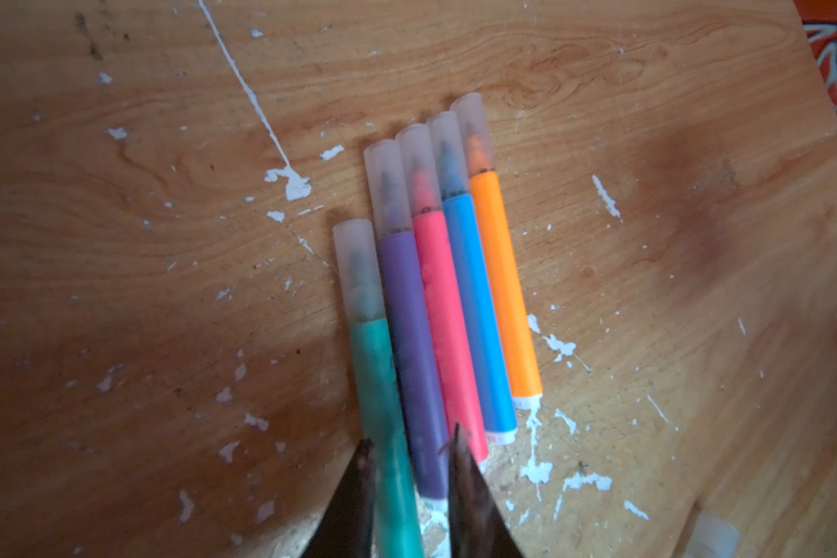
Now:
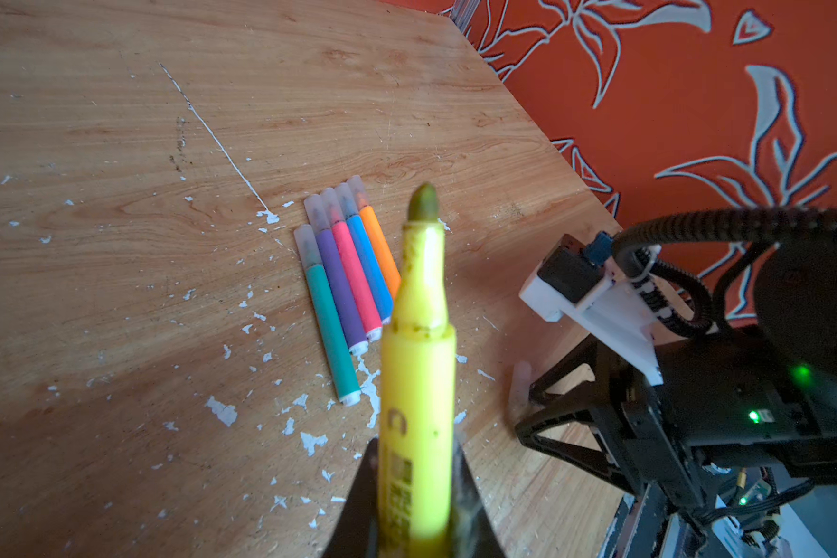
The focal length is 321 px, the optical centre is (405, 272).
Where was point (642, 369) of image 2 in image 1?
out of view
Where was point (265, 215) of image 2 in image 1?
[282, 179]
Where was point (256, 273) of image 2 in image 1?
[255, 321]
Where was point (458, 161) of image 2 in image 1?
[654, 62]
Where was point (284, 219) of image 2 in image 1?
[321, 190]
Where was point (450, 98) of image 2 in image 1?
out of view
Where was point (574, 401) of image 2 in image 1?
moved
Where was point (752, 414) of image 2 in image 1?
moved
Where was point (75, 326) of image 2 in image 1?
out of view
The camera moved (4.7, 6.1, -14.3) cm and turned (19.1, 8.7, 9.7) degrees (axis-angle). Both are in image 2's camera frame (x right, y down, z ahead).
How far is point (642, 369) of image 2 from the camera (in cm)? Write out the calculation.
In image 1: out of view, so can't triangulate
Estimated depth ≈ 18.8 cm
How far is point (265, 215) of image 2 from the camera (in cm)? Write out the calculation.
In image 1: (282, 179)
Lens distortion: small
With the camera's turn undone = (282, 179) rotated by (-19.1, -8.7, -9.7) degrees = (221, 313)
Parallax in y = 313 - 215 = 98 px
Pixels from centre = 313 - 272 = 41 px
Depth = (focal length · move down - pixels from centre · move ahead) / parallax = (321 · 6.1 - 41 · (-14.3)) / 98 = (1958.1 - (-586.3)) / 98 = 2544.4 / 98 = 26.0 cm
